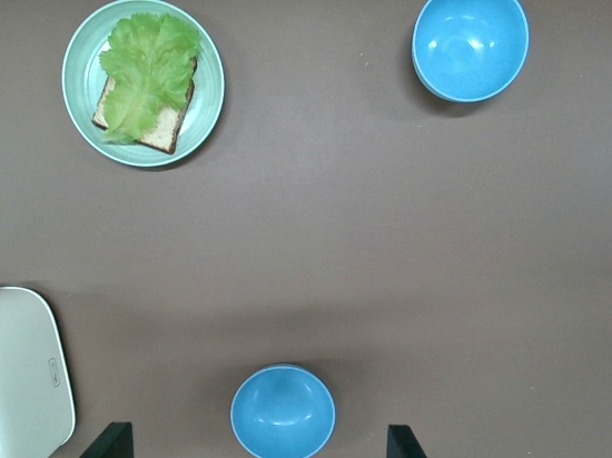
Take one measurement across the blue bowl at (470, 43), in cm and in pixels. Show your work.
True size ≈ 13.3 cm
Edge pixels: (412, 51), (526, 51)
Size in the image = 526 − 412 = 114 px
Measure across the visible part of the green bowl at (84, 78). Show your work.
True size ≈ 19.9 cm
Edge pixels: (62, 83), (224, 83)
Size in the image = 224 − 62 = 162 px
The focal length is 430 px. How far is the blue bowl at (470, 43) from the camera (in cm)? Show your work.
Distance = focal length × true size / size in the image = 430 × 13.3 / 114 = 50.2 cm
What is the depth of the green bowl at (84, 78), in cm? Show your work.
Distance = focal length × true size / size in the image = 430 × 19.9 / 162 = 52.8 cm
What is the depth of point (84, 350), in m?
0.60
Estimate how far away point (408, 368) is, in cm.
59.9
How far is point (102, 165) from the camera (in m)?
0.56
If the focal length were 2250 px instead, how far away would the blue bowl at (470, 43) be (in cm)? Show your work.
Distance = focal length × true size / size in the image = 2250 × 13.3 / 114 = 262.5 cm
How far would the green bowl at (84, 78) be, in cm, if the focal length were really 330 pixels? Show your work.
Distance = focal length × true size / size in the image = 330 × 19.9 / 162 = 40.5 cm
